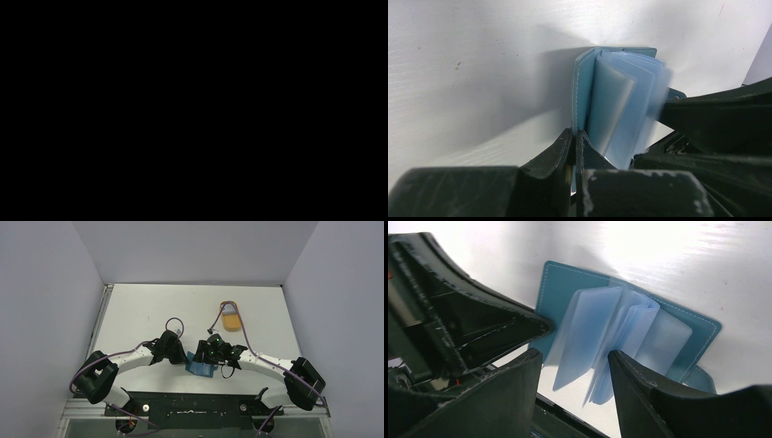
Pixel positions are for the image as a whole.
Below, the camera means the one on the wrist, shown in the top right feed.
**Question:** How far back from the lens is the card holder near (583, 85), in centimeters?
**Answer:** 16.4 centimeters

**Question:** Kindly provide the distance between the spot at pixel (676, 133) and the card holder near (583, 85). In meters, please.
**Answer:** 0.305 meters

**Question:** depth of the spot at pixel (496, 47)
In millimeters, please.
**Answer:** 125 millimeters

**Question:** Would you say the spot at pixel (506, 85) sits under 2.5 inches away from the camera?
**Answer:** no

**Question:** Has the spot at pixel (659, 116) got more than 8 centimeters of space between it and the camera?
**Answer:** yes

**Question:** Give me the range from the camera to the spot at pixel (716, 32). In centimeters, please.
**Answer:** 30.8 centimeters

